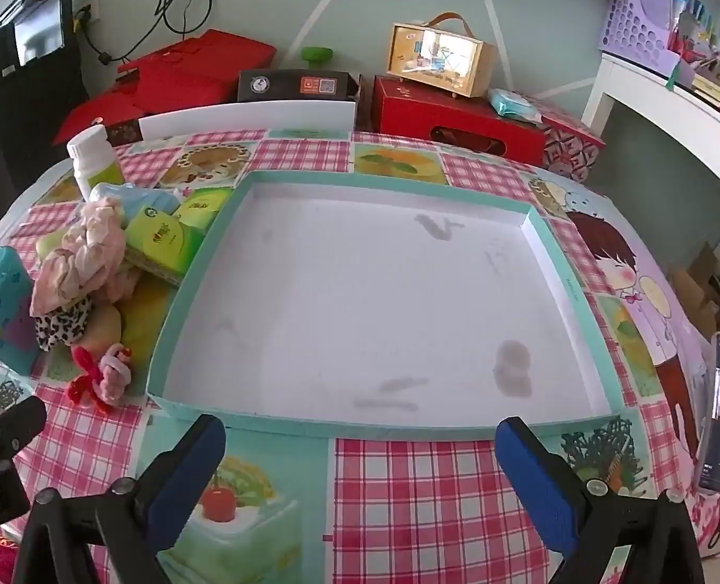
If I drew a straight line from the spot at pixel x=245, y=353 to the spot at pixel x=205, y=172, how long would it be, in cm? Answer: Somewhere around 26.9 cm.
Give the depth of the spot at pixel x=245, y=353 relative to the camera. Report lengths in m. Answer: I'd estimate 0.189 m.
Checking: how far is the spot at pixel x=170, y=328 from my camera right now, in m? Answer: The depth is 0.171 m.
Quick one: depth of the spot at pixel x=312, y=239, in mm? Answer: Roughly 265 mm.
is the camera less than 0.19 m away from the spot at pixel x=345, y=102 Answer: no
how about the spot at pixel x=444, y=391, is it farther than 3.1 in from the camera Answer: yes
